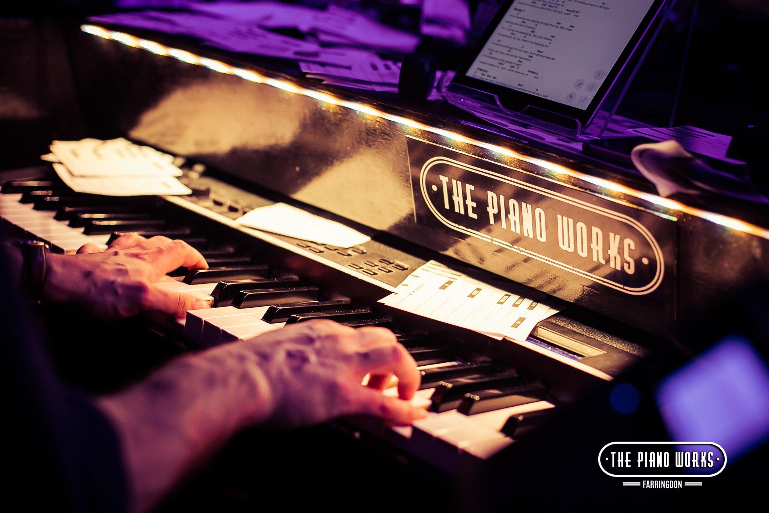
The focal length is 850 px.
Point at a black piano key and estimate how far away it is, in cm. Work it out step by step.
Position in the image: (501, 398)
Endpoints: (457, 407), (545, 390)
Size in the image = sqrt((545 - 457)^2 + (407 - 390)^2) = 90 px
Real size: about 7.7 cm
Depth = focal length * real size / size in the image = 850 * 7.7 / 90 = 72.7 cm
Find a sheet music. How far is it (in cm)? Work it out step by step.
Position in the image: (468, 302)
Endpoints: (397, 287), (554, 313)
Size in the image = sqrt((554 - 397)^2 + (313 - 287)^2) = 159 px
Real size: about 15.2 cm
Depth = focal length * real size / size in the image = 850 * 15.2 / 159 = 81.3 cm
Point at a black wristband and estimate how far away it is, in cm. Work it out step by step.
Position in the image: (34, 268)
Endpoints: (33, 241), (34, 300)
Size in the image = sqrt((34 - 33)^2 + (300 - 241)^2) = 59 px
Real size: about 5.7 cm
Depth = focal length * real size / size in the image = 850 * 5.7 / 59 = 82.1 cm
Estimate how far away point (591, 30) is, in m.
0.827
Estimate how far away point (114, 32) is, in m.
1.116
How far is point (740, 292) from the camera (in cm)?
69.5
